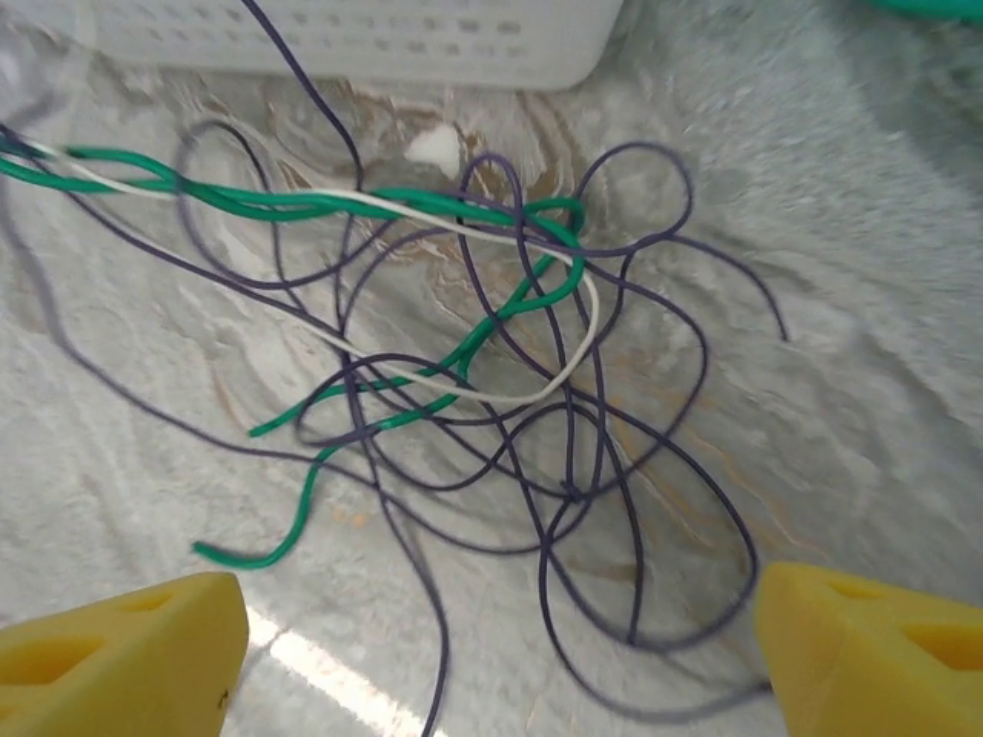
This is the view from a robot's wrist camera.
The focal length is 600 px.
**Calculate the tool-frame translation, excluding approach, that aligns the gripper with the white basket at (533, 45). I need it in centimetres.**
right by 1.0 / up by 8.3

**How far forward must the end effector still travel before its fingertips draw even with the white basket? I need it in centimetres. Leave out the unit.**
11.8

